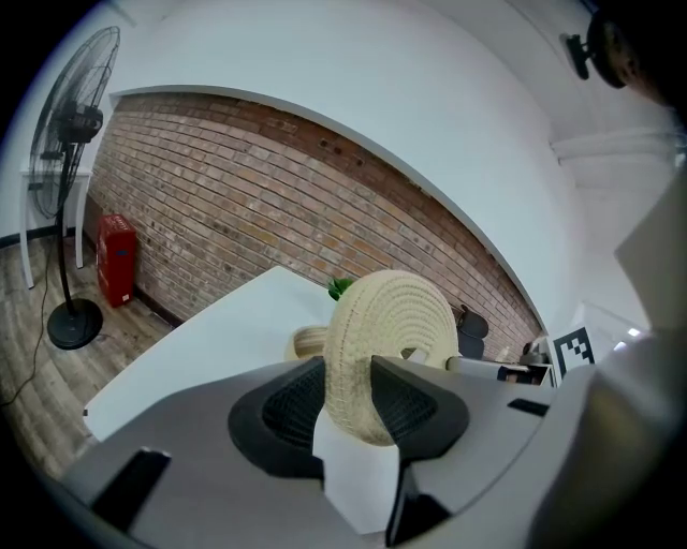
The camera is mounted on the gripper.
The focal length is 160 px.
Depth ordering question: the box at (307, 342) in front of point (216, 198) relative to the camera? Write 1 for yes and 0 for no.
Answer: 1
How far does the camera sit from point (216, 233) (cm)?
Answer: 70.1
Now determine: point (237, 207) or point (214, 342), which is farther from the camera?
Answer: point (237, 207)
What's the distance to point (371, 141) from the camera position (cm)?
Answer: 55.4
